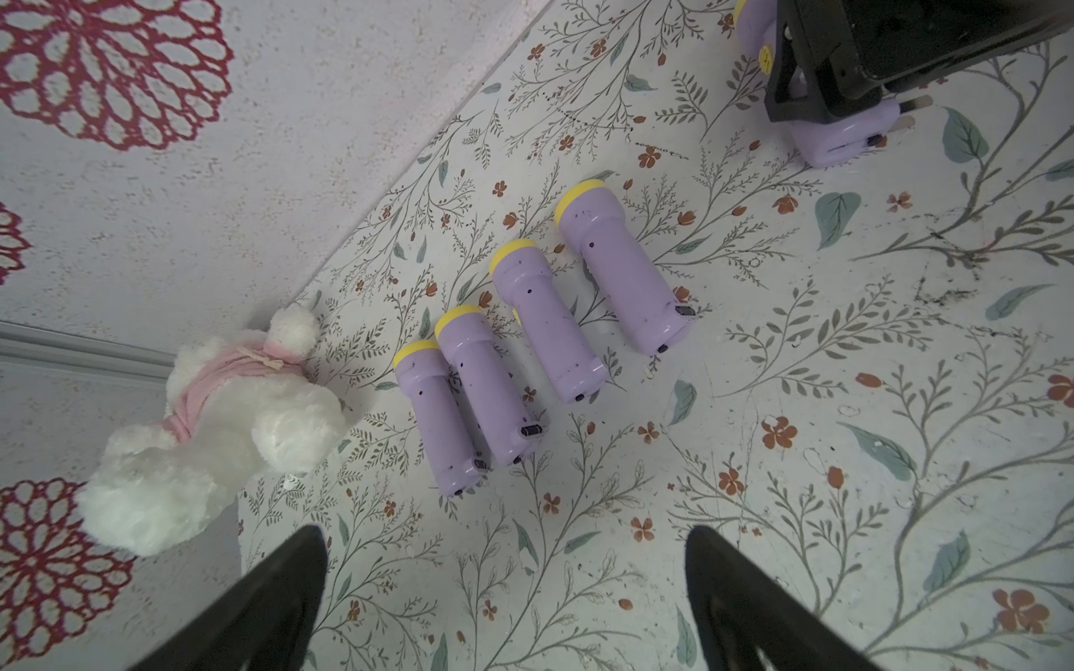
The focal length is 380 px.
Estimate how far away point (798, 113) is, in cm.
19.8
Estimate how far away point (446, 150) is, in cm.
43.2
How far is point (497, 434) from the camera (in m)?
0.267
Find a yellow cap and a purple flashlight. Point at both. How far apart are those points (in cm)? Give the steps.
Yellow cap: at (564, 201), depth ≈ 27.4 cm
Purple flashlight: at (512, 431), depth ≈ 26.4 cm
Gap across the image ≈ 15.9 cm
Depth gap = 27.4 - 26.4 = 1.0 cm
Distance = sqrt(gap across the image^2 + depth gap^2) = sqrt(15.9^2 + 1.0^2) = 15.9 cm
